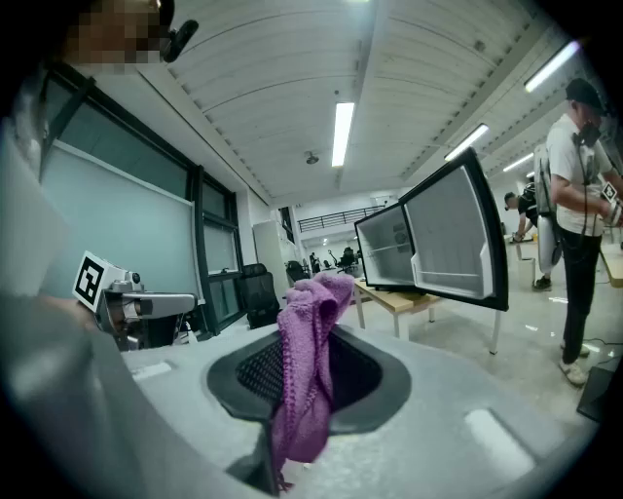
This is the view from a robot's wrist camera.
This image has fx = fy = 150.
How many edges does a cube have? A cube has twelve edges.
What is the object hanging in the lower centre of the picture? A purple cloth
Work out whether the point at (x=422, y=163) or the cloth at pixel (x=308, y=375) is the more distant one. The point at (x=422, y=163) is the farther one.
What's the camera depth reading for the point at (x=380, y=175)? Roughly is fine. About 3.4 meters from the camera.
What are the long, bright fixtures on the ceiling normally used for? Lighting the room
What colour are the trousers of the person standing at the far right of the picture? Black
